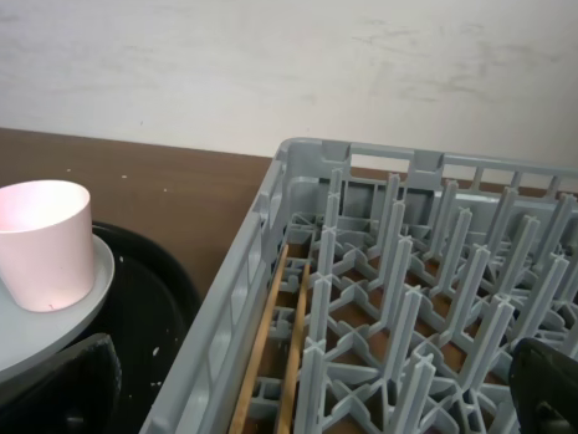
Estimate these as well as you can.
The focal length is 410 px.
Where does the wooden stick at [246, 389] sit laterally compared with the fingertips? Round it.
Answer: About 4 cm to the left.
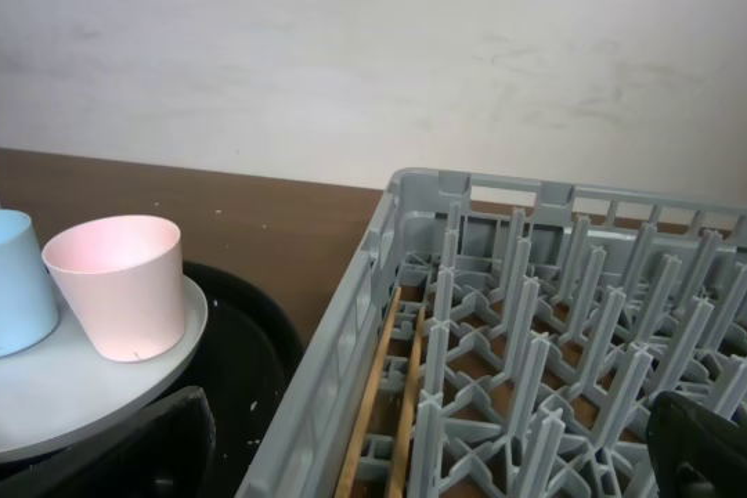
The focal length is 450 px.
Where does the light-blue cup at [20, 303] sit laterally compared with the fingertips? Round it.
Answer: About 28 cm to the left.
